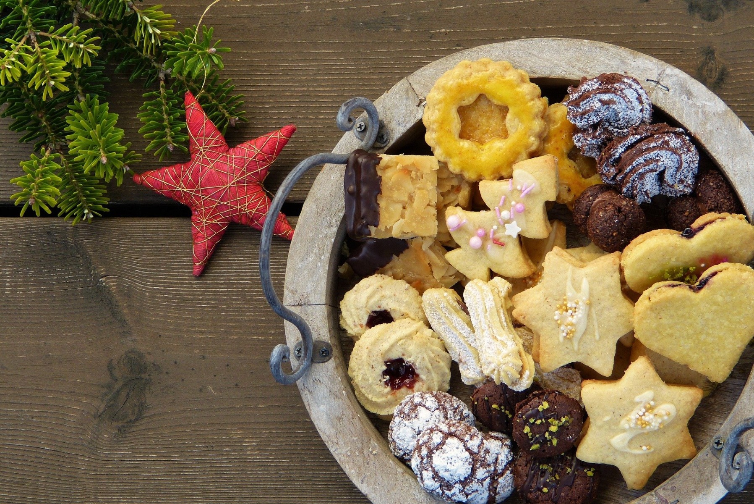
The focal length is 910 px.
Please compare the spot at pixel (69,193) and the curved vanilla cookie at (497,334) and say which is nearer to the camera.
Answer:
curved vanilla cookie at (497,334)
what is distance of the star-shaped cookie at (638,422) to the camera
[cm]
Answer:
39.0
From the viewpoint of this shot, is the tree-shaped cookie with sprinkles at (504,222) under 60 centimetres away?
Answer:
yes
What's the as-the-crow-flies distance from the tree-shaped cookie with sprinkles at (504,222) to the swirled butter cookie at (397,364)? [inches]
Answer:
3.2
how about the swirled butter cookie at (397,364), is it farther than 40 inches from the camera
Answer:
no
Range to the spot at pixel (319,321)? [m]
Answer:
0.426
